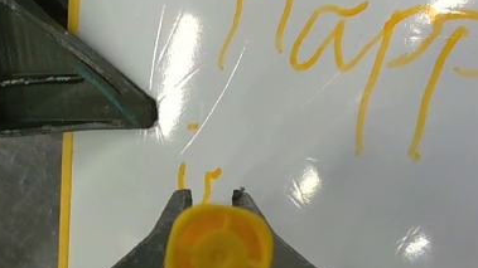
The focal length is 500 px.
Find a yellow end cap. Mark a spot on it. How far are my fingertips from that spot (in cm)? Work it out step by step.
Where the fingertips would meet: pixel (213, 205), depth ≈ 14.9 cm
Yellow end cap: pixel (218, 257), depth ≈ 8.1 cm
Forward = object depth − fingertip depth = 8.1 − 14.9 = -6.8 cm
Right of the fingertips ≈ 0.2 cm
Down from the fingertips ≈ 0.0 cm
Straight-line distance = √(forward² + right² + down²) = √((-6.8)² + 0.2² + 0.0²) = 6.8 cm
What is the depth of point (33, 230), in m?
0.373
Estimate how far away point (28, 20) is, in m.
0.210
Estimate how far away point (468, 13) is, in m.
0.165
